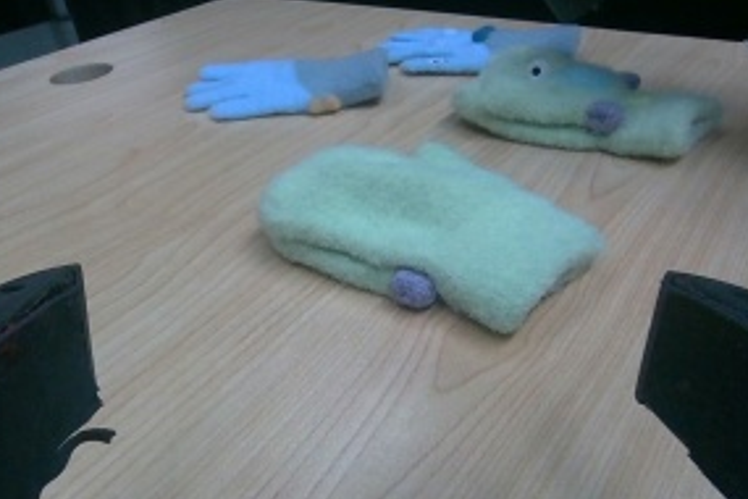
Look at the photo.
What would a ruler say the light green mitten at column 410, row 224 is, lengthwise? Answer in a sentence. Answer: The estimate for the length of the light green mitten at column 410, row 224 is 10.8 centimetres.
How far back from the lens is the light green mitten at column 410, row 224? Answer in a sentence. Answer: From where the picture was taken, the light green mitten at column 410, row 224 is about 20.0 centimetres away.
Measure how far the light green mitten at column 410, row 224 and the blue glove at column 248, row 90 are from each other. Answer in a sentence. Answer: The vector from the light green mitten at column 410, row 224 to the blue glove at column 248, row 90 has a length of 20.0 centimetres.
